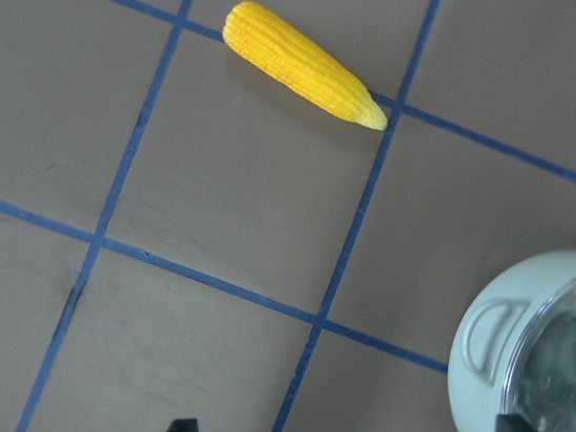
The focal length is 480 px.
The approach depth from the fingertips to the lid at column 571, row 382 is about 12.3 inches.
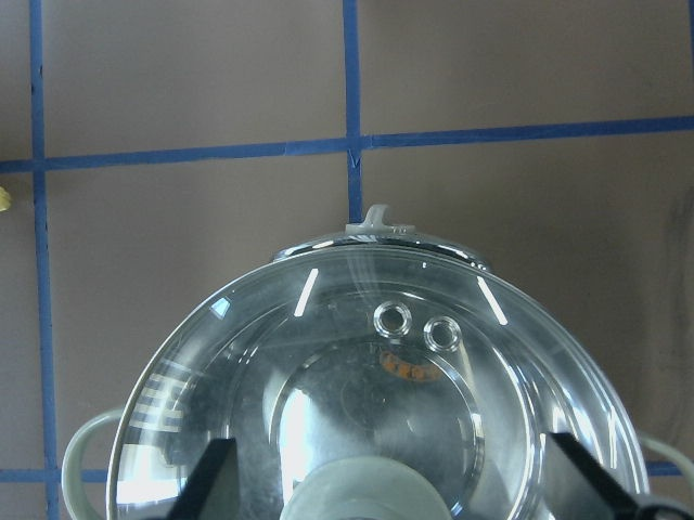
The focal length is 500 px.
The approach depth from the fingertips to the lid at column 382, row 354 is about 4.4 inches.
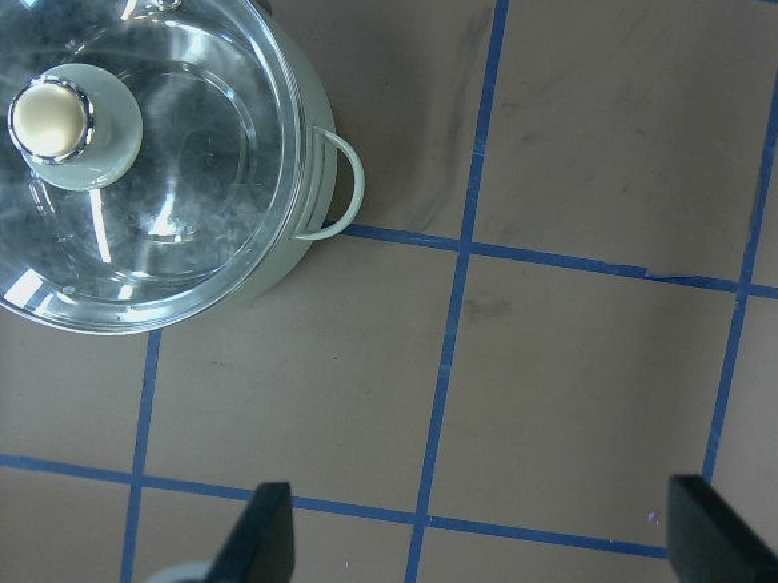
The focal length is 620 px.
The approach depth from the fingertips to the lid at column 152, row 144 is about 9.4 inches.
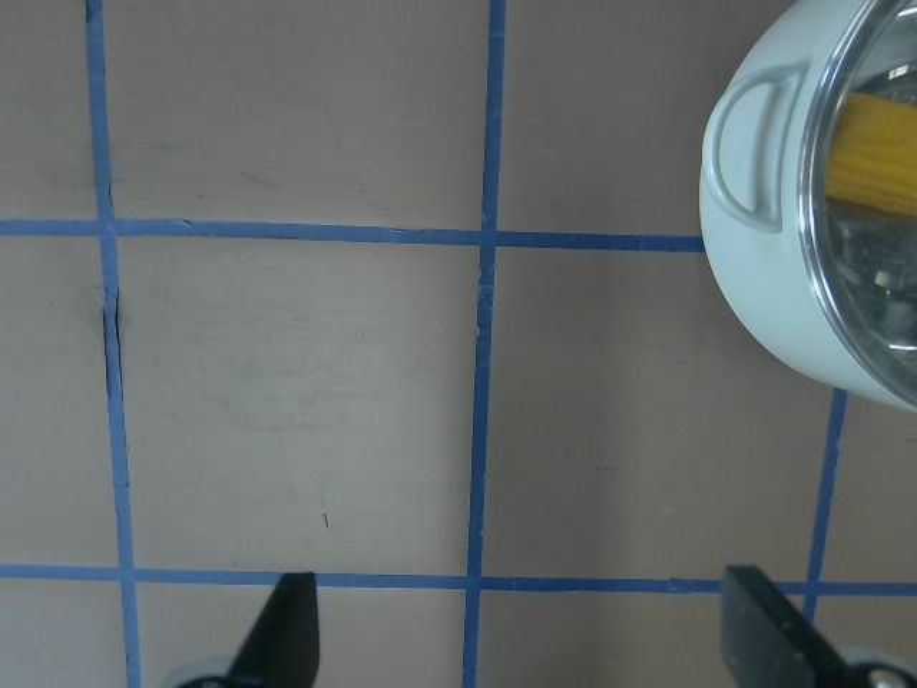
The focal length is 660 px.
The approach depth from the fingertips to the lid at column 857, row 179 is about 7.4 inches.
